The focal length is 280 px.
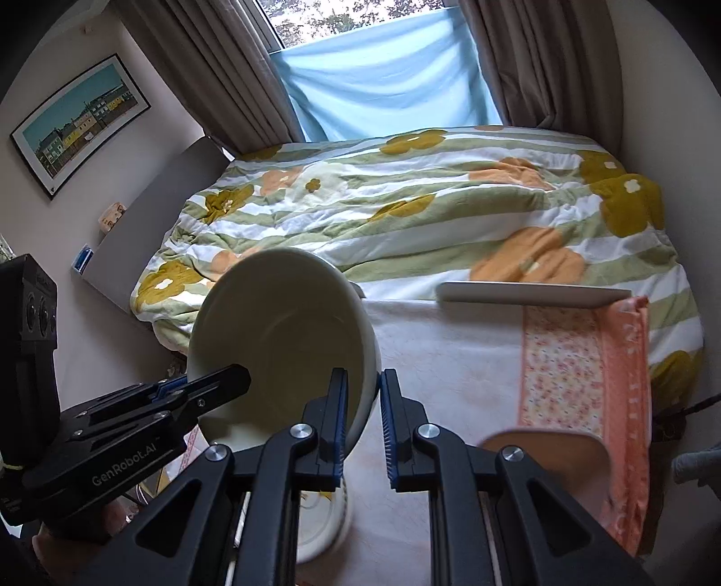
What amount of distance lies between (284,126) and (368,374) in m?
1.56

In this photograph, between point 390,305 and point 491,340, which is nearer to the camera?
point 491,340

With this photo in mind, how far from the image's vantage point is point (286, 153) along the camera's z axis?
49.39 inches

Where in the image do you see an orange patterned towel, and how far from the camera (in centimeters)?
(581, 374), 22.7 centimeters

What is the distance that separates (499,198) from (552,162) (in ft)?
1.19

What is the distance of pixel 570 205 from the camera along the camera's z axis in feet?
1.72

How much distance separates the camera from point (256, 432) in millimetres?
136

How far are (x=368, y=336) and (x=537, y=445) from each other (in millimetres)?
184

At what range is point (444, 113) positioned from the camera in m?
1.07

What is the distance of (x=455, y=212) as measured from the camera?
0.58m

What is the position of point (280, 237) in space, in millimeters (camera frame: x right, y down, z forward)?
(-282, -240, 902)

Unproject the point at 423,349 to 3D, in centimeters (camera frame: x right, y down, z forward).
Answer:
(7.2, 4.9, 31.7)

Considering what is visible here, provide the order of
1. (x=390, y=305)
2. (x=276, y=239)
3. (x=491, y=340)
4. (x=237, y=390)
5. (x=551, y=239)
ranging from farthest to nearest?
(x=276, y=239)
(x=551, y=239)
(x=390, y=305)
(x=491, y=340)
(x=237, y=390)

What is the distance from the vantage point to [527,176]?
64.5cm

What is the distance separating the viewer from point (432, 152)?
2.737 ft

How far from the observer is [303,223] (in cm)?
88.2

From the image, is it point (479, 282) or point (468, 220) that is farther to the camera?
point (468, 220)

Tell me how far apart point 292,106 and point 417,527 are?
1688 mm

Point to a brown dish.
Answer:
(554,455)
